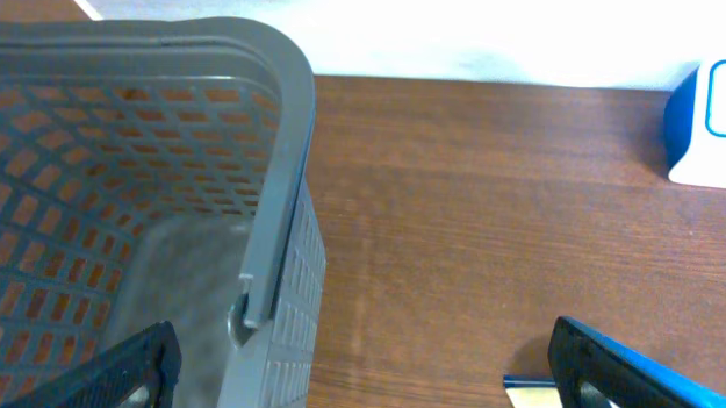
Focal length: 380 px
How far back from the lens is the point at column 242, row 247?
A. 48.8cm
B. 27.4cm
A.
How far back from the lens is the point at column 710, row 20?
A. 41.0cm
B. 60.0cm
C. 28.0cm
A.
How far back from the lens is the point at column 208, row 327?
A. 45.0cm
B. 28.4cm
A.
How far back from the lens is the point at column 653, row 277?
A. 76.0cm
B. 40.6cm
B.
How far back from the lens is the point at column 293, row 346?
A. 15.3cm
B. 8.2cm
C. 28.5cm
C.
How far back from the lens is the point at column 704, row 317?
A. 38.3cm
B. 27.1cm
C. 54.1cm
A.
